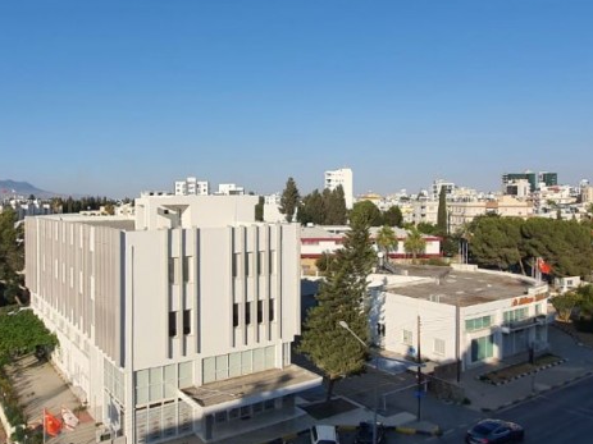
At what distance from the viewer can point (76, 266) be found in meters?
31.6

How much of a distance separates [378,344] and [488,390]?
1022 centimetres

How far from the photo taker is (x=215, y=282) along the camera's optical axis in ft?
88.6

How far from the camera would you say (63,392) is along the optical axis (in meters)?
33.0

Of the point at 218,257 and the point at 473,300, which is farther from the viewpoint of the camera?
the point at 473,300

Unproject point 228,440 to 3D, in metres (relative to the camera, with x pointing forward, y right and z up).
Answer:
(26.18, -3.27, -10.47)

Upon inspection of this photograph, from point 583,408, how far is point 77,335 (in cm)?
2963

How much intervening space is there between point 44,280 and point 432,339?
28.7m

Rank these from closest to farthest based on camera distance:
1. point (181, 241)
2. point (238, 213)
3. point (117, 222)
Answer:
point (181, 241), point (238, 213), point (117, 222)

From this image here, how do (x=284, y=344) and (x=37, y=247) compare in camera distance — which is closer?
(x=284, y=344)

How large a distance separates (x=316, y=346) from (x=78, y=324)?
14.0m

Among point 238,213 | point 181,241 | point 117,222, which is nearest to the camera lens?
point 181,241

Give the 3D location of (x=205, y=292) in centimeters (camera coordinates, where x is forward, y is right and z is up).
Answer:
(2667, -447, -346)

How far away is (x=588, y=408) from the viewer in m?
32.2

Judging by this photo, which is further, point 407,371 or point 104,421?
point 407,371

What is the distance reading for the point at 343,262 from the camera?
3130 cm

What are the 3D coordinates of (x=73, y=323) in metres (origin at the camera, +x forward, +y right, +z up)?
(32.80, -13.63, -6.20)

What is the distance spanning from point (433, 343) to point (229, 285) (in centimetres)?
1839

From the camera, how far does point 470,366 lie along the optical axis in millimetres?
38728

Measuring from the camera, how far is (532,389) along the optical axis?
115 ft

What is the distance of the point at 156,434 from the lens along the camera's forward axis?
25.9 meters

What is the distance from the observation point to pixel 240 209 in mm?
32003

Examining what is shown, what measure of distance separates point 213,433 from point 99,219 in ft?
66.3
